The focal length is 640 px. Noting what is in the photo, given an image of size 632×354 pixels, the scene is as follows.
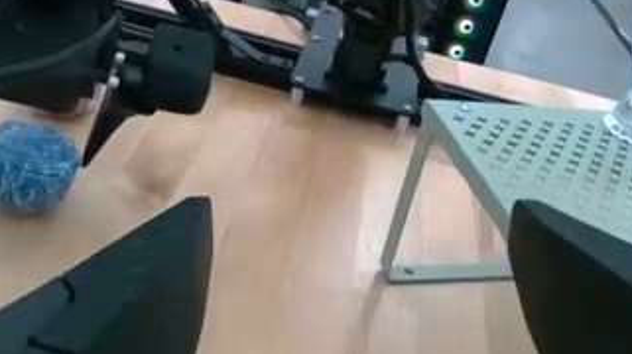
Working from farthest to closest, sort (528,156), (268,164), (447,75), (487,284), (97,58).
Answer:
(447,75)
(268,164)
(487,284)
(528,156)
(97,58)

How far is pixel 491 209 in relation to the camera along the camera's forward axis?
0.322 metres

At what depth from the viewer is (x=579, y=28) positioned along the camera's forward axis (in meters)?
3.455

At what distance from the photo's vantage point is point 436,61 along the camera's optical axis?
0.762 metres

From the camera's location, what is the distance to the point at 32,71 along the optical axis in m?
0.306

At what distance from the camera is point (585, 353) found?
8.6 cm

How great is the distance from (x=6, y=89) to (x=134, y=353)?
11.24 inches

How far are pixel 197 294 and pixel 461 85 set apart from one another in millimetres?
655

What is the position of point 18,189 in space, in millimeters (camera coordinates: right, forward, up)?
(-188, 403, -8)

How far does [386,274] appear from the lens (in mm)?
452

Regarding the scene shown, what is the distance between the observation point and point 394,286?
1.472 ft

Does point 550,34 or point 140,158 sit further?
point 550,34

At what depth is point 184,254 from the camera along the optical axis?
8.9 cm

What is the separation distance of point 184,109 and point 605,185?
247 mm

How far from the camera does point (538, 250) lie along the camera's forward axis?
97 mm

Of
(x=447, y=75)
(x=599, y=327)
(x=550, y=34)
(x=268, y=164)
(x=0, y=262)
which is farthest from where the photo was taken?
(x=550, y=34)

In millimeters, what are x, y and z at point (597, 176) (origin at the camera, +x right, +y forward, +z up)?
(157, 357, 1)

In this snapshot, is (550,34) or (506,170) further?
(550,34)

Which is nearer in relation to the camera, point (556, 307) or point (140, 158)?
point (556, 307)

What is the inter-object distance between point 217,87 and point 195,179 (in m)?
0.144

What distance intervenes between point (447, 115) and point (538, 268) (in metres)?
0.287

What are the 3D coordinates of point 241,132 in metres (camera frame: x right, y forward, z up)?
(-0.066, 0.560, 0.040)

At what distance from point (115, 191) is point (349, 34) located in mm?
274
